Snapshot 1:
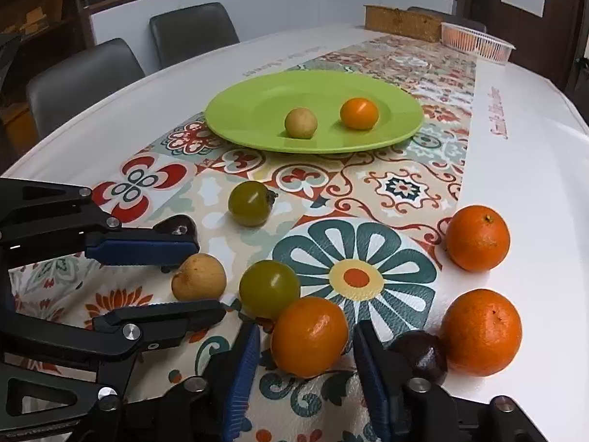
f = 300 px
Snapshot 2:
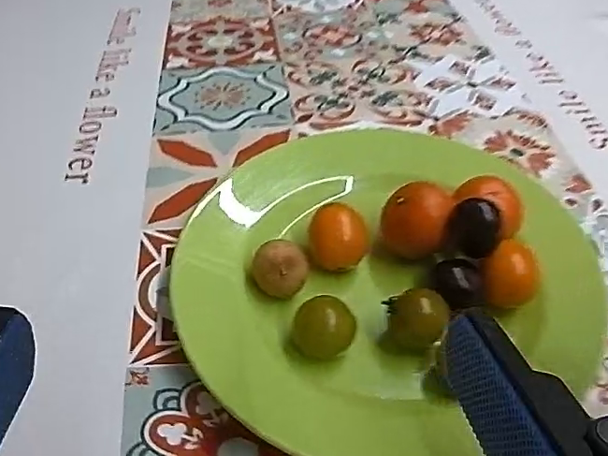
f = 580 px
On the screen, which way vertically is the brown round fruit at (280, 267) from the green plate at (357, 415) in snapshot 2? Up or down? Up
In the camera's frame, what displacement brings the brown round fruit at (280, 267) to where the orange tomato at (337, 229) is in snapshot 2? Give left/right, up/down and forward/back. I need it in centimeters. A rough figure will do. Right 3 centimeters, then up 2 centimeters, then forward 2 centimeters
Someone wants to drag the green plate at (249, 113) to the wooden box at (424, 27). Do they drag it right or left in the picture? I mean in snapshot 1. Right
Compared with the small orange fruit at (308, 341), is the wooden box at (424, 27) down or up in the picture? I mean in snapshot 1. Up
